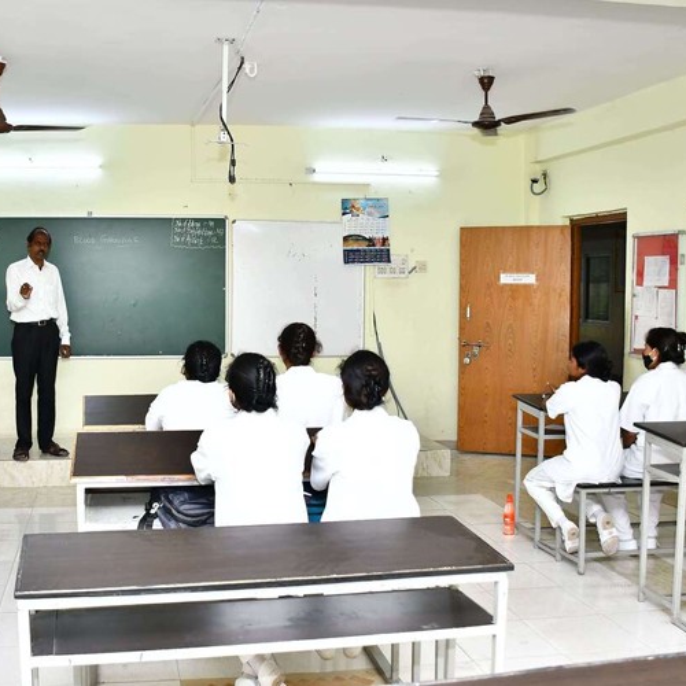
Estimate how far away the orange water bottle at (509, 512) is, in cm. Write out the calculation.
Opposite edges: (509, 494), (509, 535)
Physical size ≈ 24.7 cm
Size in the image = 535 − 494 = 41 px
Focal length ≈ 840 px
Depth = focal length × physical size / size in the image = 840 × 24.7 / 41 = 506.0 cm
